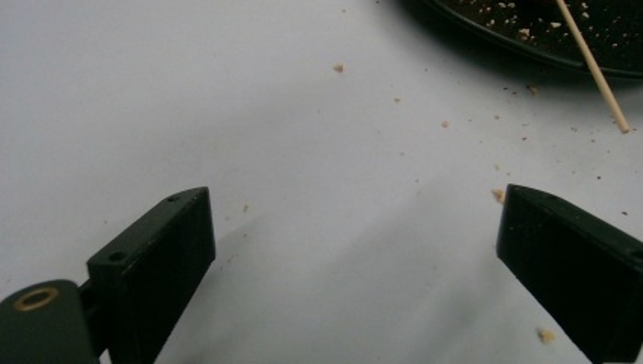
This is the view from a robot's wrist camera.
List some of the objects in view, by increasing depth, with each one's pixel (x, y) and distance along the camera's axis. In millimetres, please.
- brown crumb: [546, 335], 104 mm
- black plate: [611, 29], 178 mm

